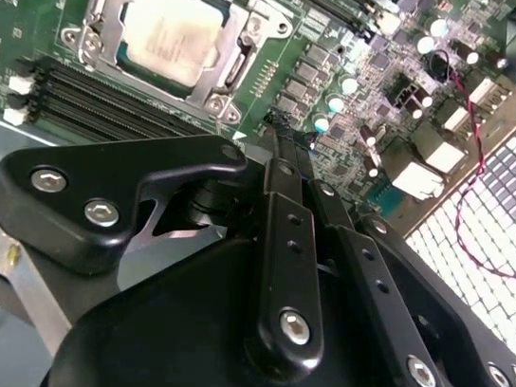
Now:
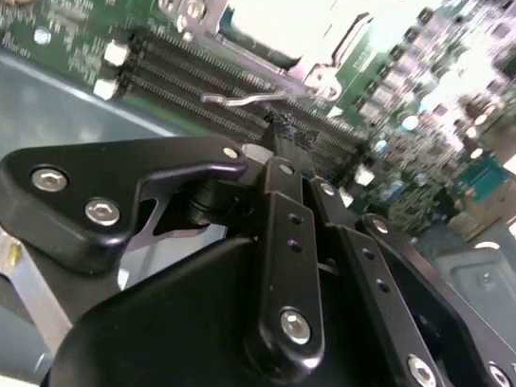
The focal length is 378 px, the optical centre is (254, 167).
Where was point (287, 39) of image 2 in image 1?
[181, 69]
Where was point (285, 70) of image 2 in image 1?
[183, 97]
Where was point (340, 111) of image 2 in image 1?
[244, 133]
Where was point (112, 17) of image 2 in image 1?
[20, 50]
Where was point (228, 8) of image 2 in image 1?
[122, 42]
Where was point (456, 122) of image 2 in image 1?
[355, 143]
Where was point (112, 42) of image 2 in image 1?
[16, 73]
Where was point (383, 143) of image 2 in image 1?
hidden
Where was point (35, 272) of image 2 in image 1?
on the gripper
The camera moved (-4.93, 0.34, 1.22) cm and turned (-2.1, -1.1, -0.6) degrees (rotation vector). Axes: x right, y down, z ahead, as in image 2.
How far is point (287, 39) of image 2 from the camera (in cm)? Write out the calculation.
In image 1: (181, 69)
Lens distortion: small
Corrected for the turn = (181, 69) rotated by (2.1, 1.1, 0.6) degrees = (189, 54)
Parallax in x = 189 − 287 = -98 px
Pixels from centre = 189 − 254 = -65 px
Depth = (focal length × move right − pixels from centre × move ahead) / parallax = (378 × (-4.93) − (-65) × 1.22) / (-98) = (-1863.54 − (-79.3)) / (-98) = -1784.24 / (-98) = 18.2 cm
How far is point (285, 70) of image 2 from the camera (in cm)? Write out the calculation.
In image 1: (183, 97)
Lens distortion: small
Corrected for the turn = (183, 97) rotated by (2.1, 1.1, 0.6) degrees = (191, 82)
Parallax in x = 191 − 285 = -94 px
Pixels from centre = 191 − 254 = -63 px
Depth = (focal length × move right − pixels from centre × move ahead) / parallax = (378 × (-4.93) − (-63) × 1.22) / (-94) = (-1863.54 − (-76.86)) / (-94) = -1786.68 / (-94) = 19.0 cm
